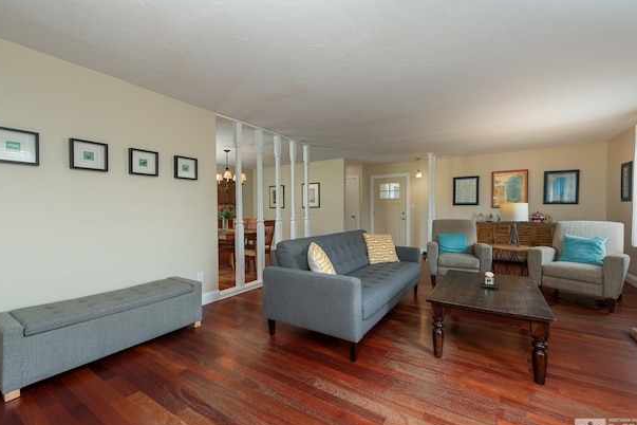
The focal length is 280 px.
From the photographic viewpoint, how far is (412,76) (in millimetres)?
2437

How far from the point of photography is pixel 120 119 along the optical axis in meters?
2.63

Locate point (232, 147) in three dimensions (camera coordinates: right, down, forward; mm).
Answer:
(-1631, -1242, 5510)

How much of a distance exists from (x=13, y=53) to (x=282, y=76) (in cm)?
189

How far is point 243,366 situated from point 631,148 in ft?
18.4

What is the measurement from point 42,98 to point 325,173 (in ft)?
16.2

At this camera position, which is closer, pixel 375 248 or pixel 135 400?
pixel 135 400

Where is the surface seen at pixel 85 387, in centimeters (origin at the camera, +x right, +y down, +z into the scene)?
(-147, 111, 181)

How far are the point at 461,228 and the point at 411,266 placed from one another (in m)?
1.54

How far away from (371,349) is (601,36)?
8.73 ft

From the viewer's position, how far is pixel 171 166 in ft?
9.95

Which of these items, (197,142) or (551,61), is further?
(197,142)

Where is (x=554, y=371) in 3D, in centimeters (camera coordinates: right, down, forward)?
(158, 106, 184)

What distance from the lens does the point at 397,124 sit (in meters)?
3.79

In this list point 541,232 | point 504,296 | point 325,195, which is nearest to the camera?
point 504,296

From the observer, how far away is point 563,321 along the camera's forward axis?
2616 mm

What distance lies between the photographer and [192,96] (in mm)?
2945

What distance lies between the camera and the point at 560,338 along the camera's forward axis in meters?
2.29

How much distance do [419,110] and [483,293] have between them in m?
2.10

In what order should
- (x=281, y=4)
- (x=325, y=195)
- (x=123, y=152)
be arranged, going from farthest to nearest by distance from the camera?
(x=325, y=195)
(x=123, y=152)
(x=281, y=4)

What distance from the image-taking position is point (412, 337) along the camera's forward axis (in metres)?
2.37

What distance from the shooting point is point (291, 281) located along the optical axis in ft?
7.52

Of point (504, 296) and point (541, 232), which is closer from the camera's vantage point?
point (504, 296)
